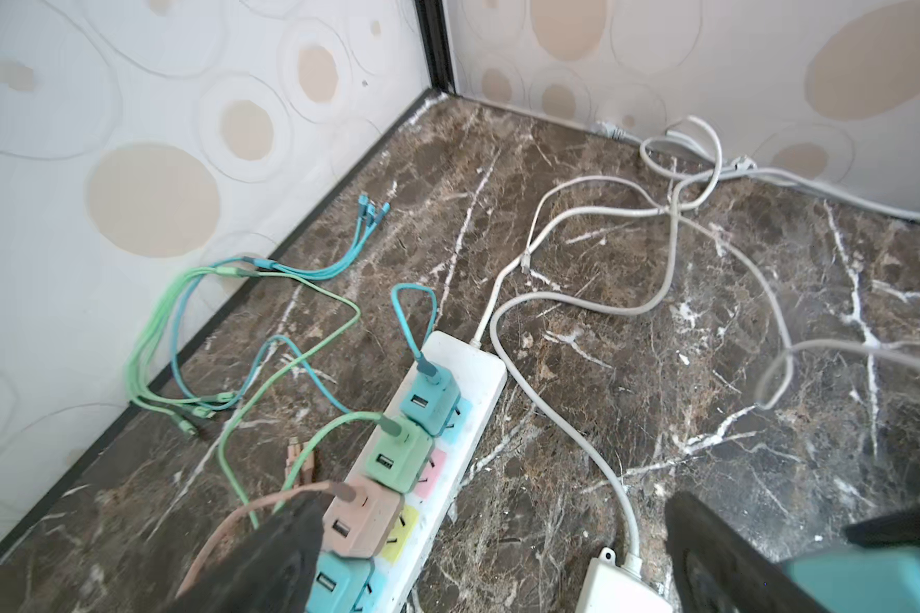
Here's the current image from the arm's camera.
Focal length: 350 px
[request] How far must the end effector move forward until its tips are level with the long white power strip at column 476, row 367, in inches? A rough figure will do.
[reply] About 8 inches.
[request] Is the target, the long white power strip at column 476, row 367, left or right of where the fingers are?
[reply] Left.
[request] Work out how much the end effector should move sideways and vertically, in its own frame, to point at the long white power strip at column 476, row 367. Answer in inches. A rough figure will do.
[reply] 1 inch to the left and 4 inches down.
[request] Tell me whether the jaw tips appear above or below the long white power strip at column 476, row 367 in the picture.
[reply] In the picture, the jaw tips are below the long white power strip at column 476, row 367.
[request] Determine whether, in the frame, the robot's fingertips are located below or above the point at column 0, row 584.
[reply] In the frame, the robot's fingertips are above the point at column 0, row 584.
